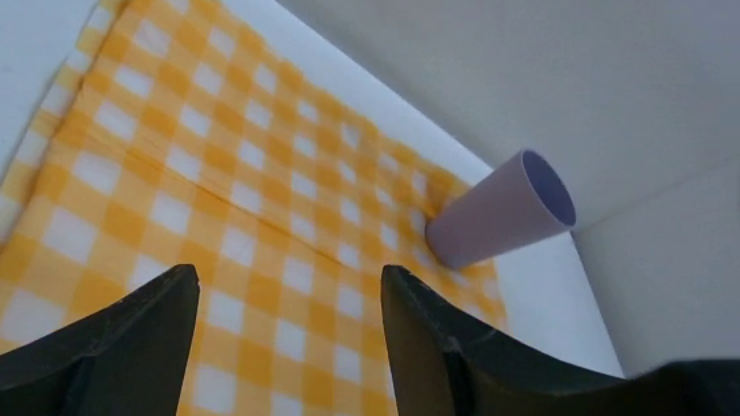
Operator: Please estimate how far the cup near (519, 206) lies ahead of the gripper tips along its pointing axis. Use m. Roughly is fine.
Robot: Roughly 0.22 m.
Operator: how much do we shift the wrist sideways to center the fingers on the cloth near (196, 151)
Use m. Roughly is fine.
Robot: Something like 0.08 m left.
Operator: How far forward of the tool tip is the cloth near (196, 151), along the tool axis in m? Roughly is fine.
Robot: Looks like 0.19 m.
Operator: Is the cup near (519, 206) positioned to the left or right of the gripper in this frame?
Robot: My answer: right.
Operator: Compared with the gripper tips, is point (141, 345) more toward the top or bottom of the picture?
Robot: Point (141, 345) is nearer the bottom of the picture than the gripper tips.
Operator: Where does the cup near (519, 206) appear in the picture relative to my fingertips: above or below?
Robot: The cup near (519, 206) appears above the fingertips in the picture.
